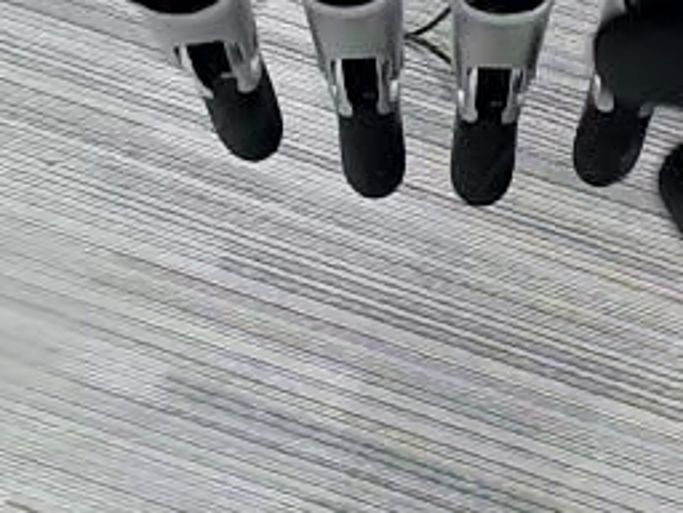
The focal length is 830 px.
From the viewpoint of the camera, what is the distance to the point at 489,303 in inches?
23.96

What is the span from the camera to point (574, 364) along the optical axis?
587mm

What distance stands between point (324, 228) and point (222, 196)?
8.3cm

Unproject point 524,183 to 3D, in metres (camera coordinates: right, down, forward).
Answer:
(0.145, -0.057, 0.647)

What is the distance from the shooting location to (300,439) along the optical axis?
22.85 inches

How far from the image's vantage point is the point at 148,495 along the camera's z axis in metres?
0.57

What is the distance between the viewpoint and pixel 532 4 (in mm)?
108

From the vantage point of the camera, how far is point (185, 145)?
0.68 m

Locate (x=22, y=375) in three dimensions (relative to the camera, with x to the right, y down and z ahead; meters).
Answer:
(-0.220, 0.085, 0.616)

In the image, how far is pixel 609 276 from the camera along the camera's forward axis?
2.007ft

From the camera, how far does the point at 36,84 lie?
718 millimetres

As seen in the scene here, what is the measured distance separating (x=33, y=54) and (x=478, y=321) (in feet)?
1.40

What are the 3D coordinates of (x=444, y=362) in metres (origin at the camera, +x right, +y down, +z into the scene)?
(0.075, 0.077, 0.594)

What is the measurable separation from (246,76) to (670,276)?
1.745 ft

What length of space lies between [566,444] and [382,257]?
0.634 feet

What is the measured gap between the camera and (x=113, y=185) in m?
0.67

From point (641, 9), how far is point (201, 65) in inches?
3.74

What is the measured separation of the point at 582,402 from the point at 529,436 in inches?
1.85
